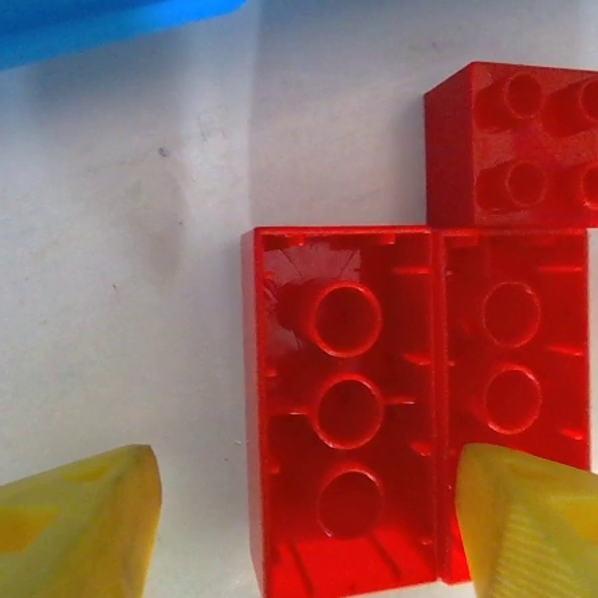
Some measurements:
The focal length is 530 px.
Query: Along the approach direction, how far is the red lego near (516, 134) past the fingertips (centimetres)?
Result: 3 centimetres
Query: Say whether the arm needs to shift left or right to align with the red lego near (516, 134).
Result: right
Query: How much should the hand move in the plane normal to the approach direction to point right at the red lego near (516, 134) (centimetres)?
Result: 4 centimetres right; 5 centimetres up
